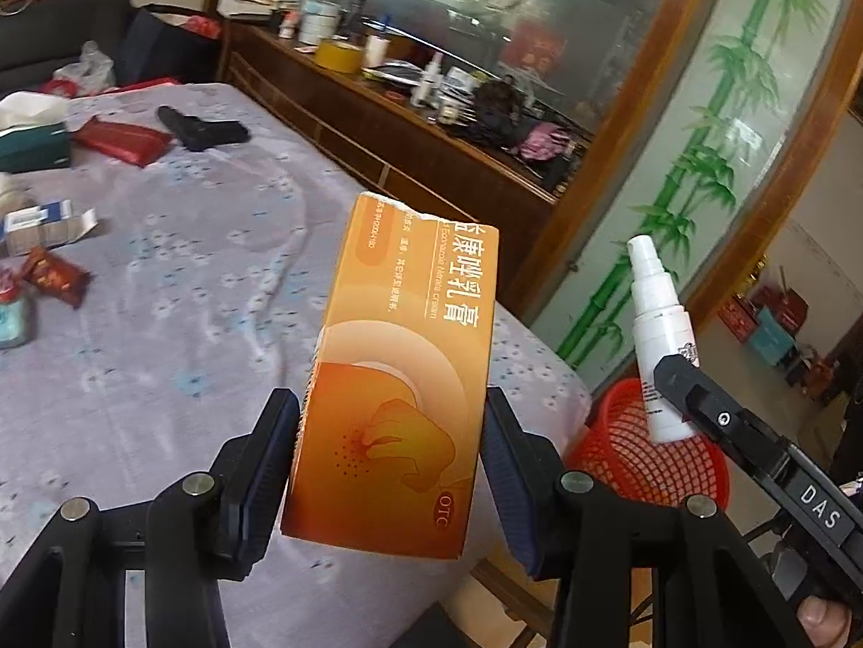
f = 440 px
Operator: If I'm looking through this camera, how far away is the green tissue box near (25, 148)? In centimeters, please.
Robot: 38.9 centimeters.
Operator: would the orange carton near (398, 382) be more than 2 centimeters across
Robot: Yes.
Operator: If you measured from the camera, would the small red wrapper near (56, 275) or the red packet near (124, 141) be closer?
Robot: The small red wrapper.
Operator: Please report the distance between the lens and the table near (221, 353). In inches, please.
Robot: 13.6 inches.
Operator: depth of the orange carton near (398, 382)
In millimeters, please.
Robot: 102 millimeters.
